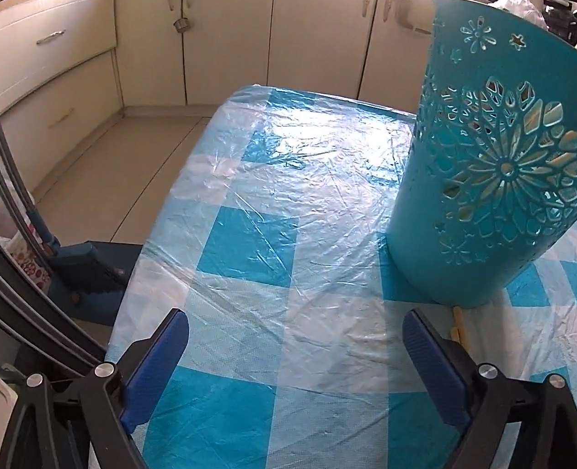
Distance between the surface at x=173, y=425 and the surface at x=82, y=96 please
Tell me briefly. -> Just about 128.2 cm.
How much greater is the camera distance to the surface at x=104, y=101 than to the surface at x=173, y=425? Tell me briefly. -> Just about 89.9 cm.
Estimate the camera's range to the surface at x=113, y=380. Tell me briefly. -> It's about 6.2 cm away.
What distance is the surface at x=466, y=226 from the camera at? Tell me briefly. -> 11.6 cm, roughly.
How far does the camera sit from the surface at x=82, y=96? Tell me briefly. -> It's roughly 83.5 cm from the lens.
Work out how far the surface at x=137, y=214 is from the surface at x=113, y=380. Tell me briefly. -> They're about 84.2 cm apart.
Depth-wise, the surface at x=137, y=214 or the surface at x=275, y=70: which comes first? Tell me briefly. -> The surface at x=137, y=214 is closer.
